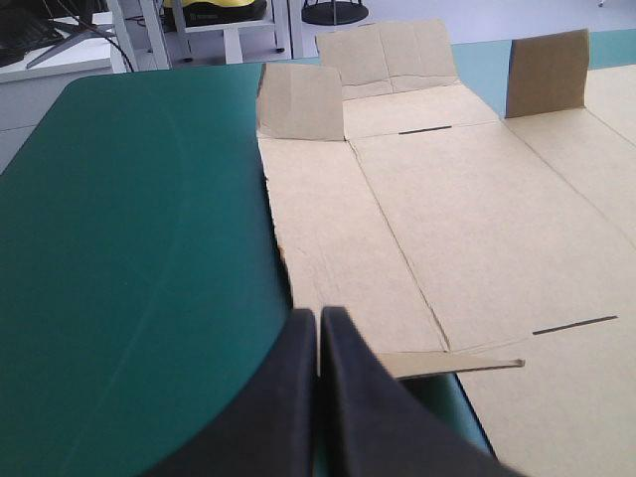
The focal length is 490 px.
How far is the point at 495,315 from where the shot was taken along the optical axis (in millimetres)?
343

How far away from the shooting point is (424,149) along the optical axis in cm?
52.0

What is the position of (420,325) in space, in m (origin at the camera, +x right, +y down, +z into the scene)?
(0.074, 0.077, 0.340)

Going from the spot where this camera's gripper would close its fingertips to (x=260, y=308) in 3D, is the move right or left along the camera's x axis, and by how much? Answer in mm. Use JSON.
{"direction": "left", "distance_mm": 40}

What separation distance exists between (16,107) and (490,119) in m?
1.272

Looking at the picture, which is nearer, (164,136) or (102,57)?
(164,136)

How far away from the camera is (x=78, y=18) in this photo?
57.93 inches

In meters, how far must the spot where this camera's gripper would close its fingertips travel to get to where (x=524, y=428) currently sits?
0.216

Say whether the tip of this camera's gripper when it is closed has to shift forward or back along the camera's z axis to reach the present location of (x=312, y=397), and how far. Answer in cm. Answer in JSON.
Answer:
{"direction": "back", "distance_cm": 2.7}

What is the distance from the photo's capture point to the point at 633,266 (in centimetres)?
37.2

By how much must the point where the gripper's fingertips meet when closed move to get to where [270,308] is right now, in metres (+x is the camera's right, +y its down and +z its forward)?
(-0.033, 0.038, 0.239)

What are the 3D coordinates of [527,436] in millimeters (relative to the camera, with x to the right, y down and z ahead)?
(118, 124, 275)

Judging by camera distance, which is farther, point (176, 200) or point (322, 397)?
point (176, 200)

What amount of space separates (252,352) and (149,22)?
1663 mm

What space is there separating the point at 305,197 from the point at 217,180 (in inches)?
3.81

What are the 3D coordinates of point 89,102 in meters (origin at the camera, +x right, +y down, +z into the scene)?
(-0.299, -0.149, 0.662)

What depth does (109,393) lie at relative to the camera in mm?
312

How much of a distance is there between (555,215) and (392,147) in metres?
0.176

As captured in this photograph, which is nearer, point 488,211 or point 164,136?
point 488,211

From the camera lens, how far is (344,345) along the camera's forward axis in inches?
3.77

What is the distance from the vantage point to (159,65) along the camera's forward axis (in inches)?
70.92

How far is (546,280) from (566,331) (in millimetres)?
46

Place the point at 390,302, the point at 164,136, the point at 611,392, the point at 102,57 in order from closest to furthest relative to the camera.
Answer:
1. the point at 611,392
2. the point at 390,302
3. the point at 164,136
4. the point at 102,57

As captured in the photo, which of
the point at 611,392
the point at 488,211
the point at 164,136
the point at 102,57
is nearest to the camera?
the point at 611,392

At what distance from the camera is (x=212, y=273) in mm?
391

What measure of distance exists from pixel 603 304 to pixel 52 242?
1.445 ft

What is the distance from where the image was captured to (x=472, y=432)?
27.9 centimetres
